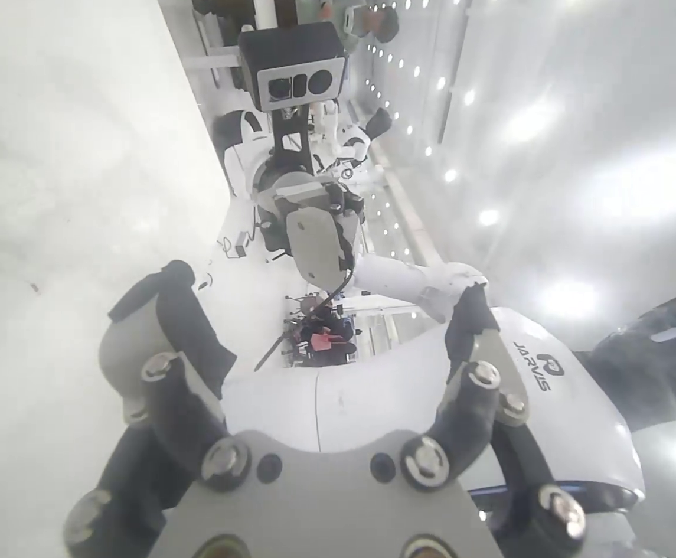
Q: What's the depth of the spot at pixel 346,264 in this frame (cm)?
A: Looks like 16.3 cm.
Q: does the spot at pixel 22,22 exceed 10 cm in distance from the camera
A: yep
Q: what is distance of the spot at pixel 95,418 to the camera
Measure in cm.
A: Around 27.2 cm.
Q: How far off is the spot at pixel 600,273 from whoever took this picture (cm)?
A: About 319.0 cm from the camera.
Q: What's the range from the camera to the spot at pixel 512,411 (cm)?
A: Roughly 7.7 cm from the viewpoint.
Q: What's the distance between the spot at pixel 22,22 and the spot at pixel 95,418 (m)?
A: About 0.390 m apart.
